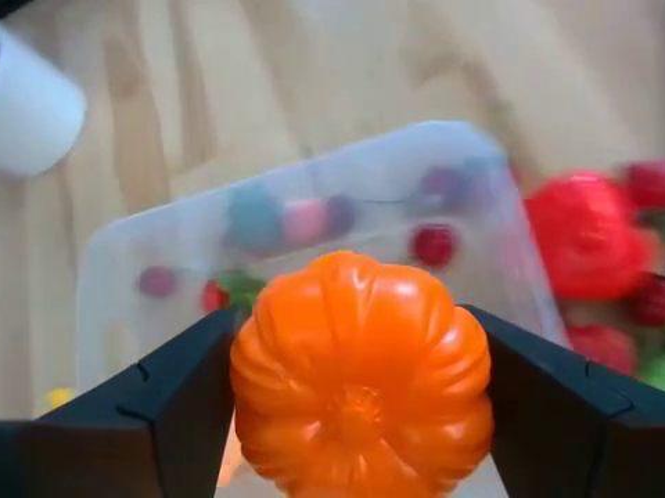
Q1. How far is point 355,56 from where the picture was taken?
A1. About 11.8 in

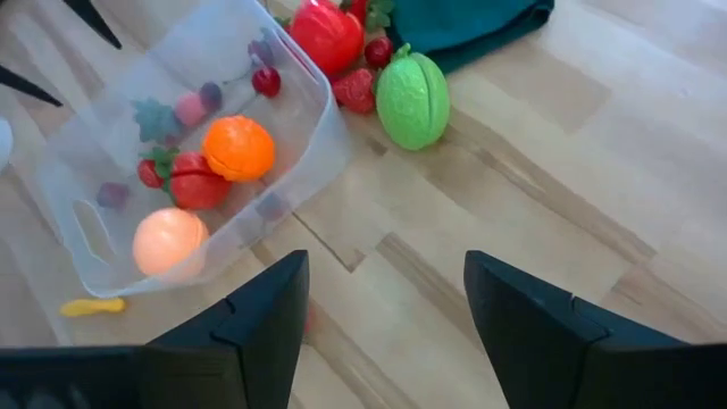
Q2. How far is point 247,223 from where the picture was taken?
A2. About 10.0 in

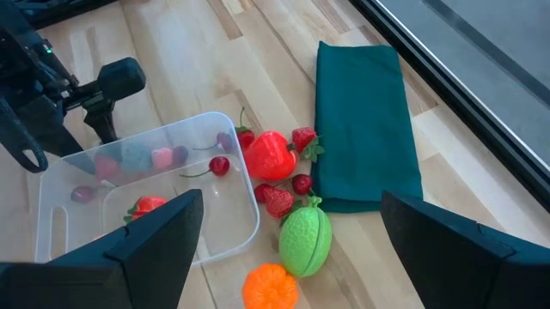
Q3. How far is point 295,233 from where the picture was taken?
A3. About 10.6 in

